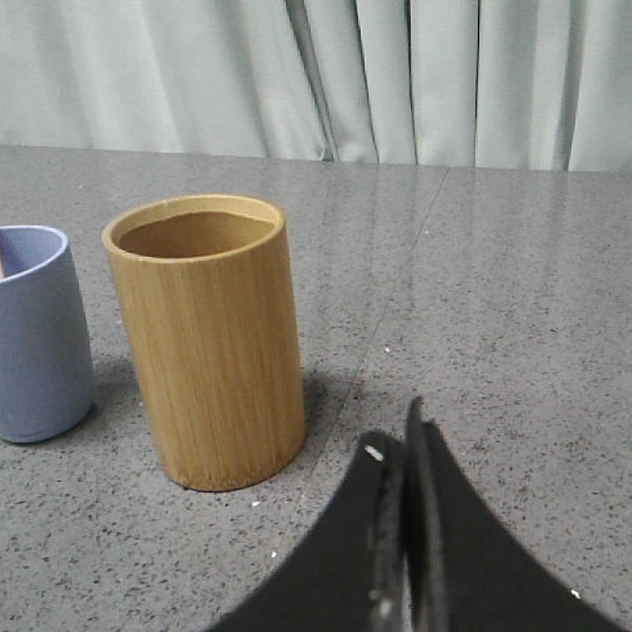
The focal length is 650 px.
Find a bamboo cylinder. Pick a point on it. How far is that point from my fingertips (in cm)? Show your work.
Where the fingertips would meet: pixel (406, 478), depth ≈ 11.7 cm
Bamboo cylinder: pixel (216, 342), depth ≈ 28.9 cm
Ahead = object depth − fingertip depth = 28.9 − 11.7 = 17.2 cm
Right of the fingertips ≈ -8.0 cm
Down from the fingertips ≈ -1.3 cm
Straight-line distance = √(ahead² + right² + down²) = √(17.2² + (-8.0)² + (-1.3)²) = 19.0 cm
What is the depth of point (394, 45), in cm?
73.3
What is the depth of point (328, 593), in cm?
6.8
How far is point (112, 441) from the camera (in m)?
0.367
